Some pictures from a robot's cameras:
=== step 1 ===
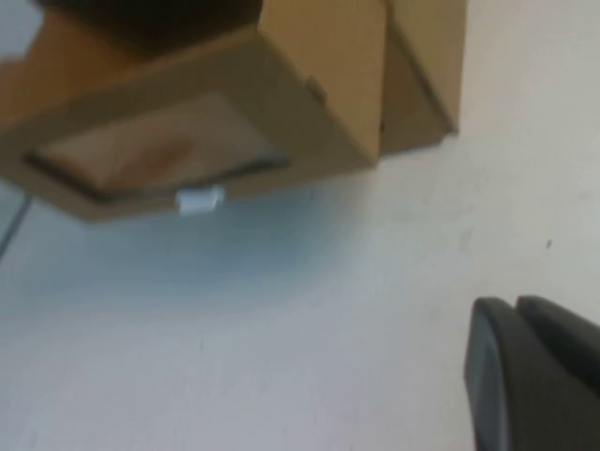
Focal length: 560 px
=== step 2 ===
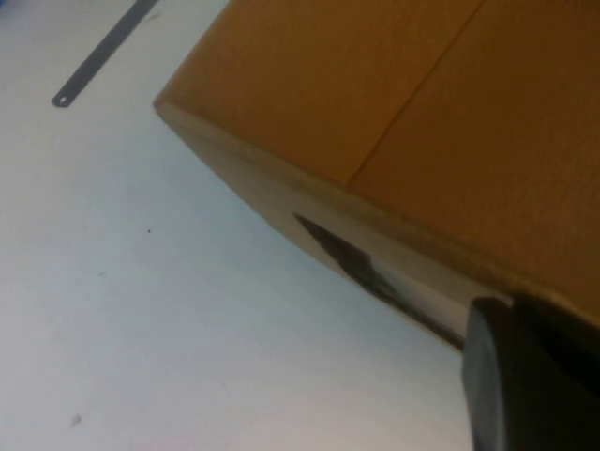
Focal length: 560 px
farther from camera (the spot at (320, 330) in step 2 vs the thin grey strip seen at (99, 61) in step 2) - the thin grey strip seen at (99, 61) in step 2
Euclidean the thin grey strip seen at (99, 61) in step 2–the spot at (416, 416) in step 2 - 21 inches
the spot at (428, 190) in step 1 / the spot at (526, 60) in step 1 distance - 7 inches
